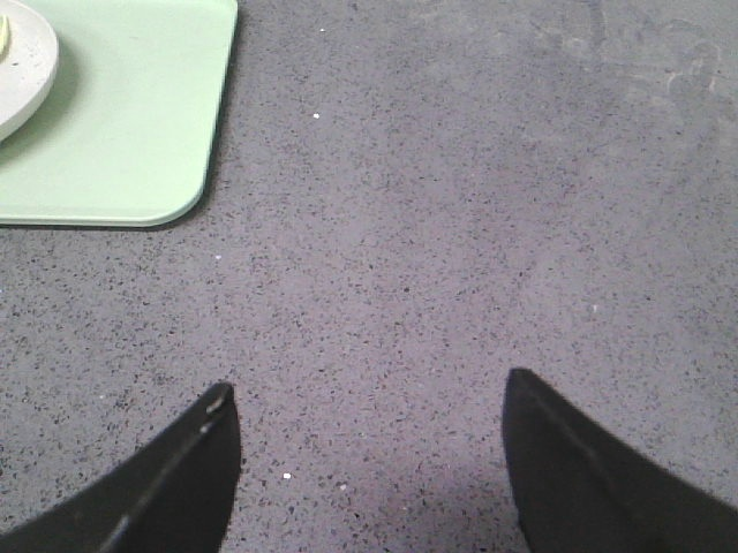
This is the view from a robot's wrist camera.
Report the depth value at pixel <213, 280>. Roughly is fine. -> 0.34 m.
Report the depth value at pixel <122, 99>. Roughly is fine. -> 0.43 m.
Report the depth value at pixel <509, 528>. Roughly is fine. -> 0.27 m.
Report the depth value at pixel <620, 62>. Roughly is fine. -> 0.49 m.
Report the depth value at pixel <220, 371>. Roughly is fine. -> 0.31 m.
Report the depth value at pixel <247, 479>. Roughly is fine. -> 0.28 m.
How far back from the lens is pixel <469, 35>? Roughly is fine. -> 0.50 m.
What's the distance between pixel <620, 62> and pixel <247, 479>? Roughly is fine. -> 0.44 m.
